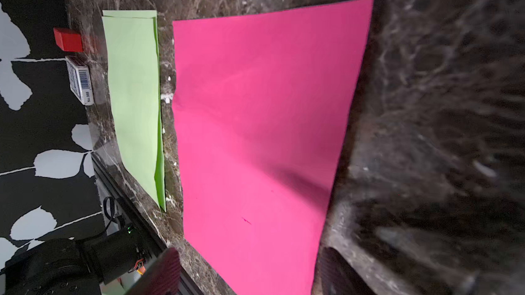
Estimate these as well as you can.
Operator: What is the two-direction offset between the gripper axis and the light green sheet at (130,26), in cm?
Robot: left by 12.7 centimeters, up by 8.6 centimeters
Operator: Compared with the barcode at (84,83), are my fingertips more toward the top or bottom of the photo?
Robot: bottom
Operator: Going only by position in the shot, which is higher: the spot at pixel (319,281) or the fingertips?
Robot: the fingertips
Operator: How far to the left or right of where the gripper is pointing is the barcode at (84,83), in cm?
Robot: left by 29.9 centimeters
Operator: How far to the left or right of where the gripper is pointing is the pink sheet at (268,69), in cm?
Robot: right by 1.0 centimeters
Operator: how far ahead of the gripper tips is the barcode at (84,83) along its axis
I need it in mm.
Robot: 313 millimeters
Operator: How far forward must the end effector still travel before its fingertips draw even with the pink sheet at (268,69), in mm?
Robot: 54 millimeters
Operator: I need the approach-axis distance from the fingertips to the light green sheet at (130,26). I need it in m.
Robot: 0.182 meters
